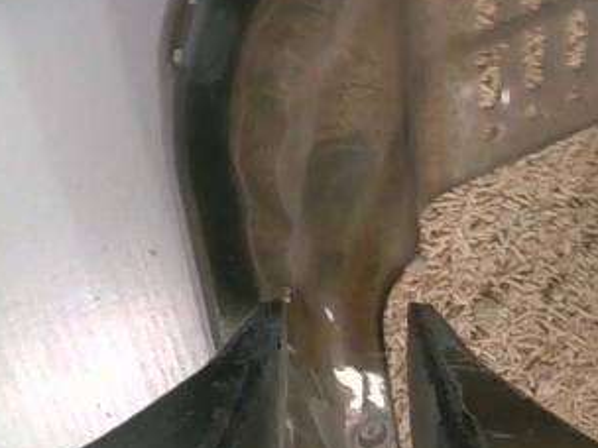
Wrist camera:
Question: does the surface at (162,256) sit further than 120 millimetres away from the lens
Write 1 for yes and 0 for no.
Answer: 1

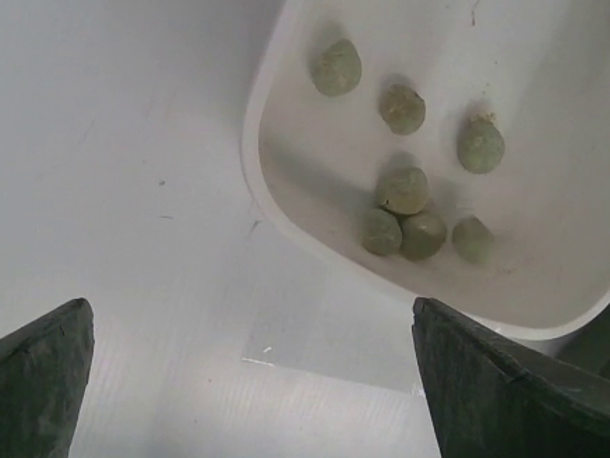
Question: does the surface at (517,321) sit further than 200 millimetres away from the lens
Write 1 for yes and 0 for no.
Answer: 1

